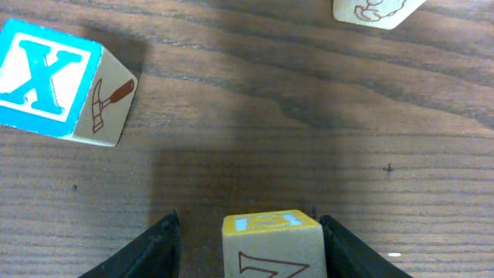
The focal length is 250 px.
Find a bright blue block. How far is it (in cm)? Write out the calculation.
Pixel: (59, 56)
Edge pixels: (28, 129), (54, 30)
Size in pixels = √((54 − 28)² + (129 − 30)²) = 102 px
Physical size ≈ 3.0 cm
Depth = focal length × physical size ÷ size in pixels = 250 × 3.0 ÷ 102 = 7.4 cm
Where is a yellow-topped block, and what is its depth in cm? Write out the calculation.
Pixel: (273, 240)
Edge pixels: (223, 244), (323, 244)
Size in pixels = 323 − 223 = 100 px
Physical size ≈ 2.9 cm
Depth = focal length × physical size ÷ size in pixels = 250 × 2.9 ÷ 100 = 7.2 cm
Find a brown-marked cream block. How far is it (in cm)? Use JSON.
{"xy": [380, 14], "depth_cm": 10.6}
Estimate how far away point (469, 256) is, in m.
0.106
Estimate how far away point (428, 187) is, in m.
0.109
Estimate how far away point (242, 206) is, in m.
0.102
